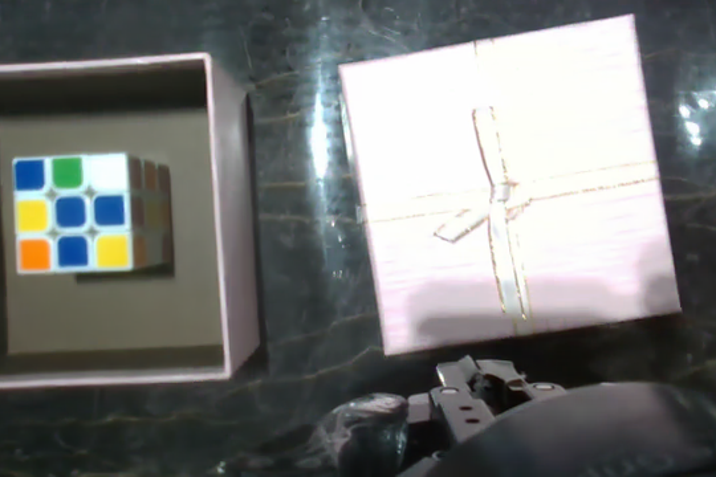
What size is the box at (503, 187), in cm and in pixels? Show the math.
Real span ≈ 15.1 cm
Edges: (361, 211), (655, 163)
Span in pixels = √((655 − 361)² + (211 − 163)²) = 298 px
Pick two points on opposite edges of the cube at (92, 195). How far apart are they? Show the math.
Real span ≈ 5.6 cm
Edges: (91, 154), (94, 272)
Span in pixels = √((94 − 91)² + (272 − 154)²) = 118 px
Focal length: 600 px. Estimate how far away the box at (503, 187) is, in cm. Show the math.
Depth = focal length × real span ÷ span in pixels = 600 × 15.1 ÷ 298 = 30.4 cm
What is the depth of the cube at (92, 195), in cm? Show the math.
Depth = focal length × real span ÷ span in pixels = 600 × 5.6 ÷ 118 = 28.5 cm
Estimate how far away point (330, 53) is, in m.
0.338
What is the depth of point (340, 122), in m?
0.339
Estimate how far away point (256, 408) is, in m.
0.342
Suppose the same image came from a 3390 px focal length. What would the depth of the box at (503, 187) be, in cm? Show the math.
Depth = focal length × real span ÷ span in pixels = 3390 × 15.1 ÷ 298 = 171.8 cm
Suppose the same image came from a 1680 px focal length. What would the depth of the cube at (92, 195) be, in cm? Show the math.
Depth = focal length × real span ÷ span in pixels = 1680 × 5.6 ÷ 118 = 79.7 cm
